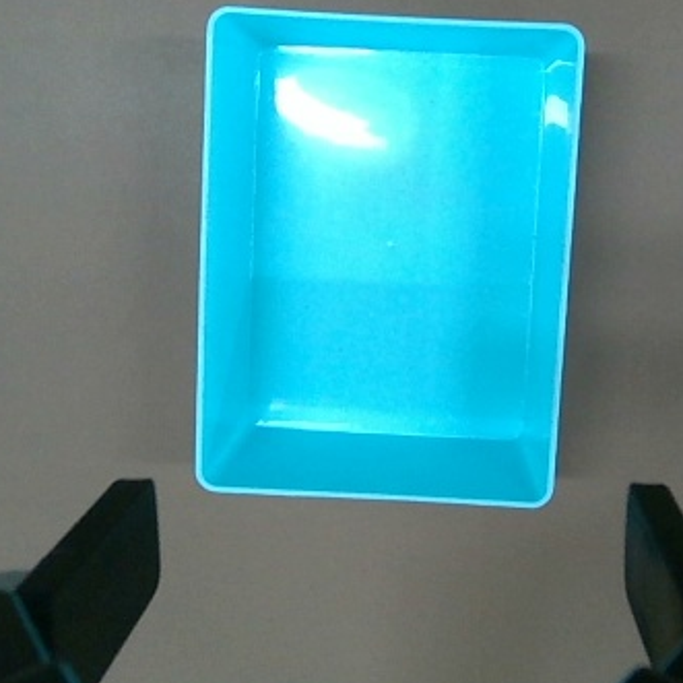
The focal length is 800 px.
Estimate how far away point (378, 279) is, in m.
0.625
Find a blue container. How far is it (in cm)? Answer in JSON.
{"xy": [391, 176], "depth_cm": 61.7}
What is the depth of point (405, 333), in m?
0.629
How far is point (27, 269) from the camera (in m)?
0.622
